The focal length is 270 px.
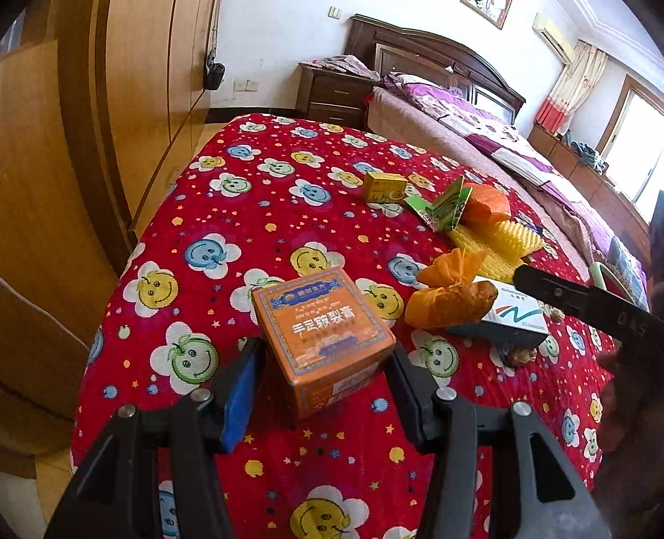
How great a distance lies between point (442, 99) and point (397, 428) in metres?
1.895

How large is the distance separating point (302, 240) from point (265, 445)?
0.462ft

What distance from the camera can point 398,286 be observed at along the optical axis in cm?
19.0

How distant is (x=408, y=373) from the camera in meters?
0.089

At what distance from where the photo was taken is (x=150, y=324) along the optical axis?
126 millimetres

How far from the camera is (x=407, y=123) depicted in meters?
1.220

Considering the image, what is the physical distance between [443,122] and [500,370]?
1428 mm

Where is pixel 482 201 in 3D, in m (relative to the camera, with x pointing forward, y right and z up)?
(0.230, 0.149, 0.067)

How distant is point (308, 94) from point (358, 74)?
35.4 cm

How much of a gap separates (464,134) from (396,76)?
0.714m

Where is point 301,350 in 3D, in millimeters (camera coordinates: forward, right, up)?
(93, -11, -29)

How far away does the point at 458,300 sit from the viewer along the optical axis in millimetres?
131

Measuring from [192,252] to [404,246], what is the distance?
0.546ft

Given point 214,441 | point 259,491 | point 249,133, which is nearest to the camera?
point 214,441

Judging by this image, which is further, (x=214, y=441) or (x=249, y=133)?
(x=249, y=133)

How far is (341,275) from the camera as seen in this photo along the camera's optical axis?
0.399 ft

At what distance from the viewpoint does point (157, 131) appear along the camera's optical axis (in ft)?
1.679

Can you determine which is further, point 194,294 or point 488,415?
point 194,294

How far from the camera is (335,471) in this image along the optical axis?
0.103 metres

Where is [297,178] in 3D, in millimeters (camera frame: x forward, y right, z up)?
(254, -34, 90)

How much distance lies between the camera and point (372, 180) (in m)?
0.236

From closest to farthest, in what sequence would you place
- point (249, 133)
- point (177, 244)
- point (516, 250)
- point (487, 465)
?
point (487, 465), point (177, 244), point (516, 250), point (249, 133)

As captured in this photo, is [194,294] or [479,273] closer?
[194,294]
